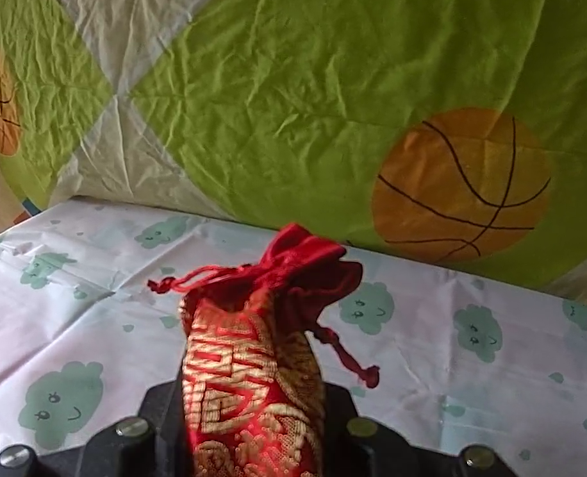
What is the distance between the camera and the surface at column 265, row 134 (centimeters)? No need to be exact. 32 cm.
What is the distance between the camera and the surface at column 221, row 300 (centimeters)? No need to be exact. 11 cm.
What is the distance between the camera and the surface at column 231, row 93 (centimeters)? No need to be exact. 31 cm.
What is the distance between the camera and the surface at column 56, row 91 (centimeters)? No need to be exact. 35 cm.
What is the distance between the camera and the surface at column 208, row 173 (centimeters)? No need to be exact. 35 cm.
